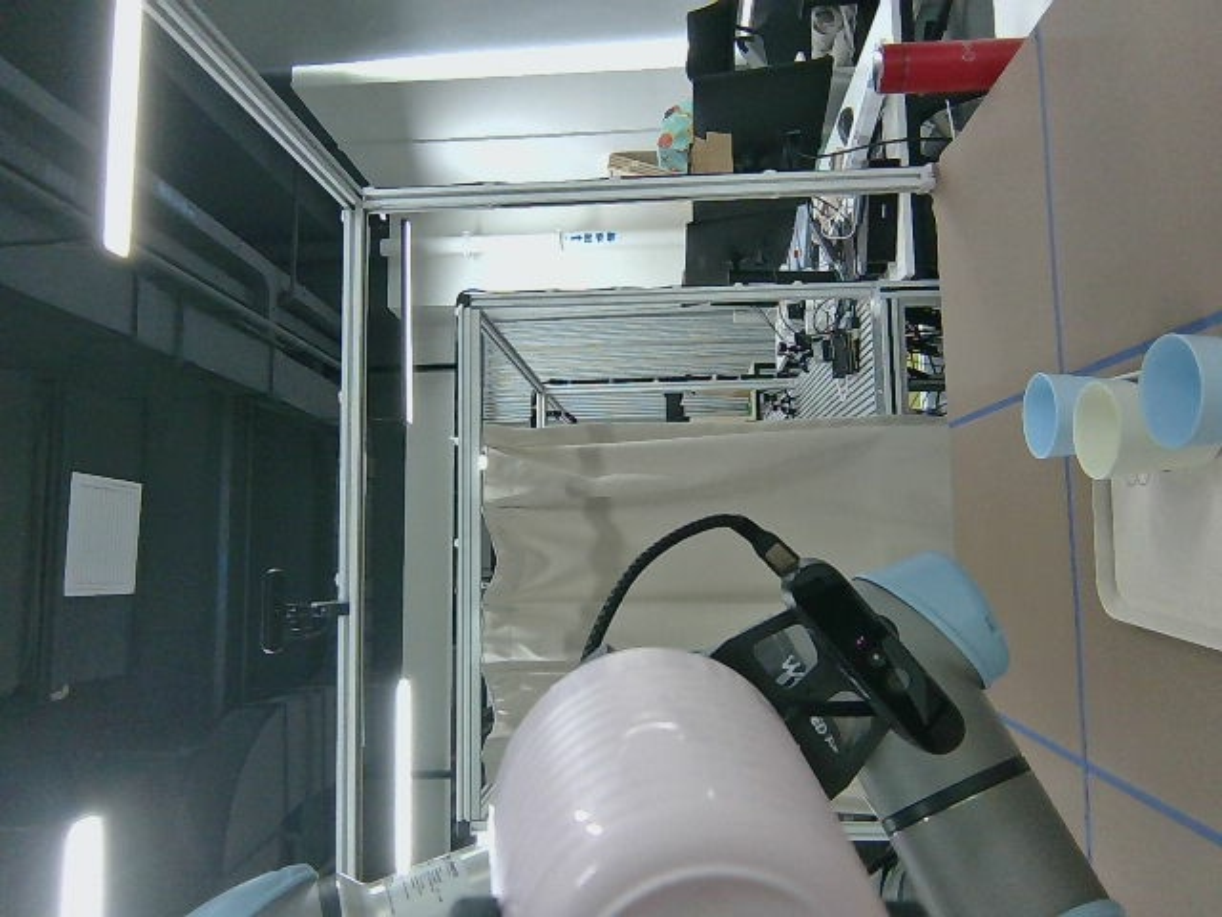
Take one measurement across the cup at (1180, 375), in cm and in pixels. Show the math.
True size ≈ 7.2 cm
Edge pixels: (1180, 335), (1180, 446)
Size in the image = 446 − 335 = 111 px
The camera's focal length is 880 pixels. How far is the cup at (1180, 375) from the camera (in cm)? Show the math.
Distance from the camera = focal length × true size / size in the image = 880 × 7.2 / 111 = 57.1 cm
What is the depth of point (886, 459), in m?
1.866
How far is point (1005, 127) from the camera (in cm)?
107.9
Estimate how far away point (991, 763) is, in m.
0.412
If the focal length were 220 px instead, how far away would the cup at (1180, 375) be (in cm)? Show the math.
Distance from the camera = focal length × true size / size in the image = 220 × 7.2 / 111 = 14.3 cm
